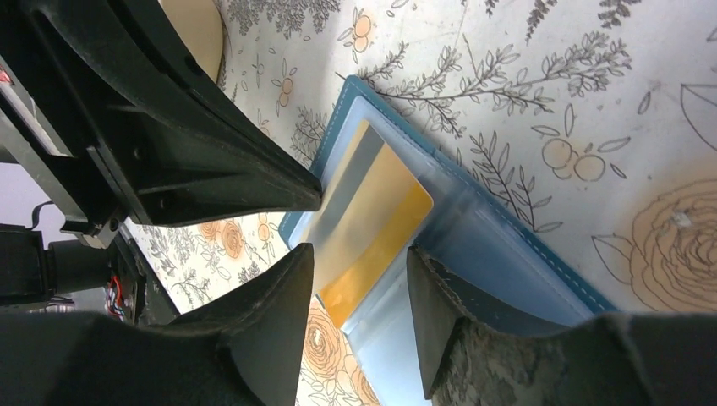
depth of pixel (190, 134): 140 millimetres
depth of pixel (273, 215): 225 millimetres
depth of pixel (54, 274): 398 millimetres
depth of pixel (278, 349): 89 millimetres
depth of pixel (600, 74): 107 millimetres
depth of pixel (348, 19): 175 millimetres
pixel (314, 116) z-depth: 195 millimetres
